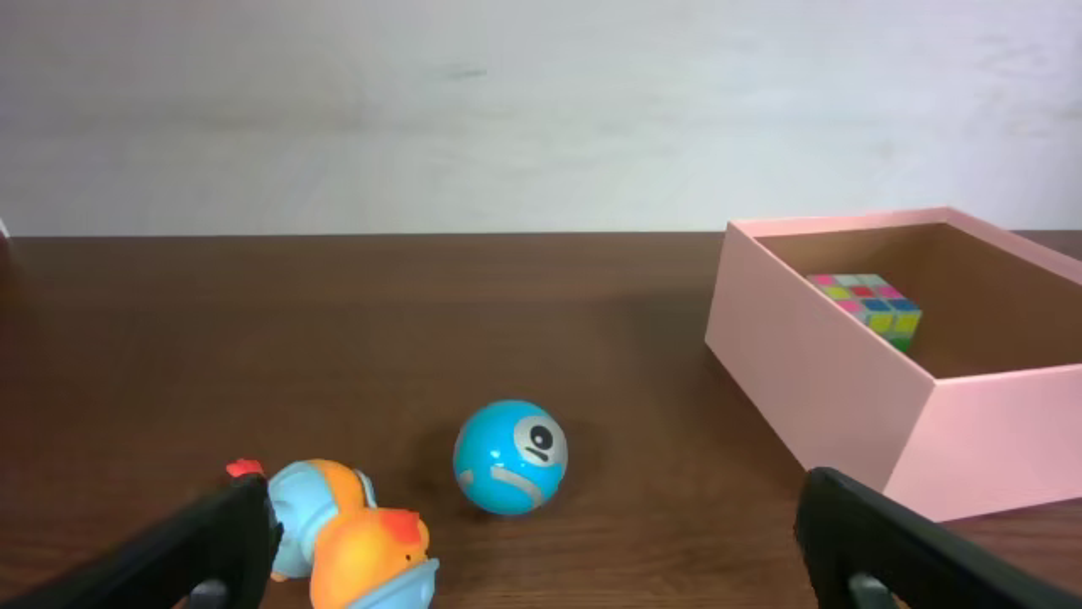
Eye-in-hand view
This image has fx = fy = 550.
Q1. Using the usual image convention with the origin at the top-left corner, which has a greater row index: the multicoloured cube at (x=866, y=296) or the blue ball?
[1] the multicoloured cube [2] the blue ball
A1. 2

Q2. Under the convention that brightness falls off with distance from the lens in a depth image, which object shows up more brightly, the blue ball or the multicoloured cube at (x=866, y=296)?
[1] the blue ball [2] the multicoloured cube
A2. 1

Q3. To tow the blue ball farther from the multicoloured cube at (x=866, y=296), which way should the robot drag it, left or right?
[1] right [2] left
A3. 2

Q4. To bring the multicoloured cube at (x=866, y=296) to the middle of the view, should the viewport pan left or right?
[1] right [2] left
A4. 1

